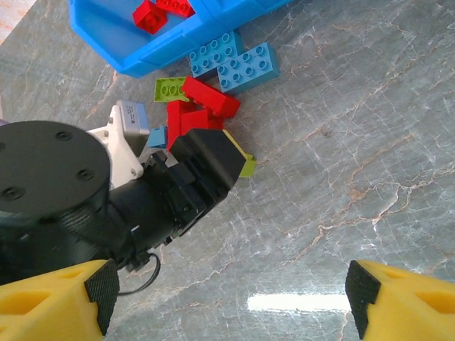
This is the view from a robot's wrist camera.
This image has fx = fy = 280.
If a sideways scanning beam hits the green brick at x=168, y=88 after the light blue brick at x=257, y=67, is it travelling toward the left or right?
Left

False or true: from the camera, it is false that the light blue brick at x=257, y=67 is right of the green brick at x=168, y=88?
False

